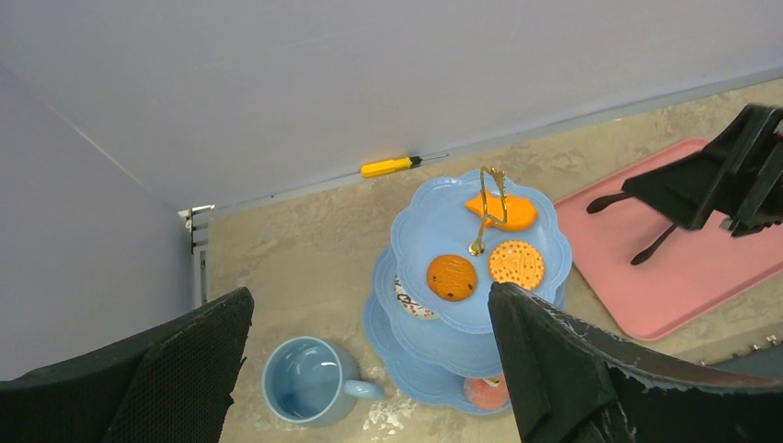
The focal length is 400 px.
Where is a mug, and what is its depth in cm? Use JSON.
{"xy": [311, 385], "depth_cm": 49.4}
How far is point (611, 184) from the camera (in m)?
0.598
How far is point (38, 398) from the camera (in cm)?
6.0
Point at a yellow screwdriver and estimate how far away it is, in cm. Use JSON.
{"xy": [387, 166], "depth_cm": 65.1}
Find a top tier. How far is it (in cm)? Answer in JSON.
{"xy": [436, 226], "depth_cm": 36.5}
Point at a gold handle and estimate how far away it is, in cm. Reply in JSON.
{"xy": [479, 242], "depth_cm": 35.0}
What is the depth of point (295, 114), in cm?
53.7
